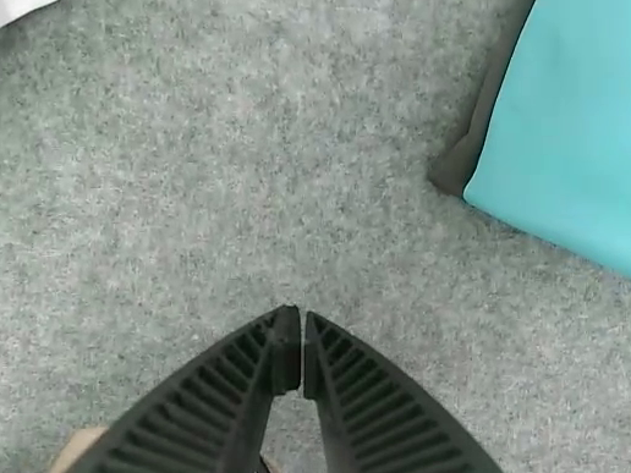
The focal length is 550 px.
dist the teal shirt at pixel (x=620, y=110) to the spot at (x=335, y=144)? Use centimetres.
11.8 cm
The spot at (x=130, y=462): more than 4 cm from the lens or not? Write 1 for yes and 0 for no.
1
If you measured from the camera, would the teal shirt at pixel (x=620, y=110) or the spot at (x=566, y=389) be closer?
The teal shirt at pixel (x=620, y=110)
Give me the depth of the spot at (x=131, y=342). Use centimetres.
24.8 cm
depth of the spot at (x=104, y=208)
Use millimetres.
241 mm
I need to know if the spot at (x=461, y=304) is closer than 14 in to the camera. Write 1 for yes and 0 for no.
1
